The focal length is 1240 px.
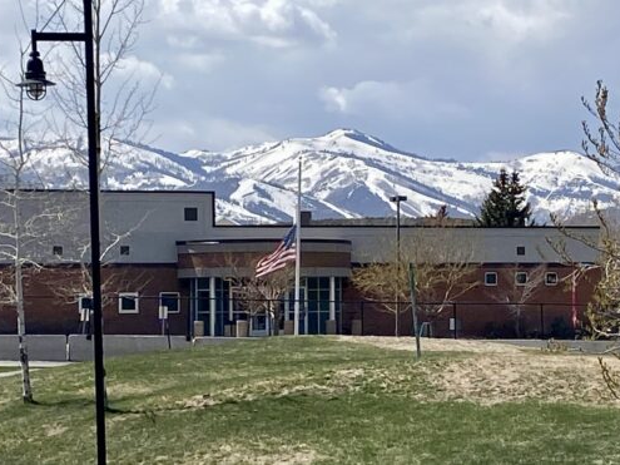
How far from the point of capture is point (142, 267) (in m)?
61.2

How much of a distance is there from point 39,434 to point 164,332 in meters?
35.4

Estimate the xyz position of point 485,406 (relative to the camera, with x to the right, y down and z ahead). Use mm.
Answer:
(2354, 2337, 16630)

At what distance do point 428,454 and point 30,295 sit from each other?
149 ft

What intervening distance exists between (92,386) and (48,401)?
124cm

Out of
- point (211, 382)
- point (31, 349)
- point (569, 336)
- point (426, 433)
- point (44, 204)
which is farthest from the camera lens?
point (569, 336)

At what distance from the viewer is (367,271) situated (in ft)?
187

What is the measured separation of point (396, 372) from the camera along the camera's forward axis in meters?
19.2

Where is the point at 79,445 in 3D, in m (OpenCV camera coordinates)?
(-3.18, 2.94, 17.16)

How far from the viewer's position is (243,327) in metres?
52.7

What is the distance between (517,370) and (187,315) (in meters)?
40.0

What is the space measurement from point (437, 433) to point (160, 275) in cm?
4714

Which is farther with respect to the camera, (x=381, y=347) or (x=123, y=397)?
(x=381, y=347)

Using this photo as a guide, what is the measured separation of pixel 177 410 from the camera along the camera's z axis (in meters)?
18.1

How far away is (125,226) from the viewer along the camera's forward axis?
6036 cm

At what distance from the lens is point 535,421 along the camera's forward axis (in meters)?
15.4

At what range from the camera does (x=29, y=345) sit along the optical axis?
4456 centimetres

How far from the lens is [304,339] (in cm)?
3297

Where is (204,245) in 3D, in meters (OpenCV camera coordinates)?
(-4.96, 0.59, 58.59)

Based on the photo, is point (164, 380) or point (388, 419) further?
point (164, 380)

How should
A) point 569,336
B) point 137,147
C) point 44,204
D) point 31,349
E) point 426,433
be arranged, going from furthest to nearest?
point 569,336 → point 31,349 → point 44,204 → point 137,147 → point 426,433

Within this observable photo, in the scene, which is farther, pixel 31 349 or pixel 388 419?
pixel 31 349

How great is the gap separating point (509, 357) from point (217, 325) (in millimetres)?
37294
